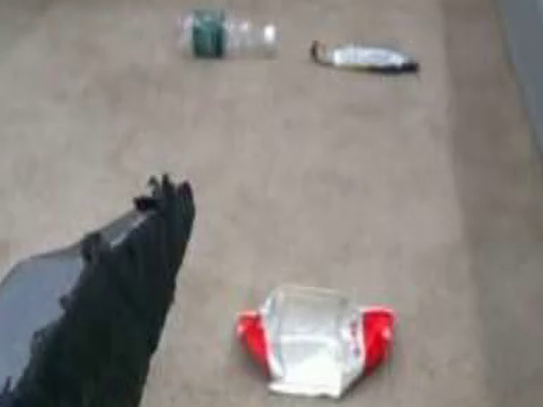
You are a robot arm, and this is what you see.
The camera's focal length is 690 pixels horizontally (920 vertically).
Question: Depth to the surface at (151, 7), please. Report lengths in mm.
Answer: Around 1530 mm.

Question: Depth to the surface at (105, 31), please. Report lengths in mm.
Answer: Around 1412 mm.

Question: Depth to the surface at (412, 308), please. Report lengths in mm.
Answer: Around 754 mm.

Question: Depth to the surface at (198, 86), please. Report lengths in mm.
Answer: Around 1221 mm.

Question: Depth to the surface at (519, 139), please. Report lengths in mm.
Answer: Around 1051 mm.

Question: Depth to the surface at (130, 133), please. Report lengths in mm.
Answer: Around 1088 mm.

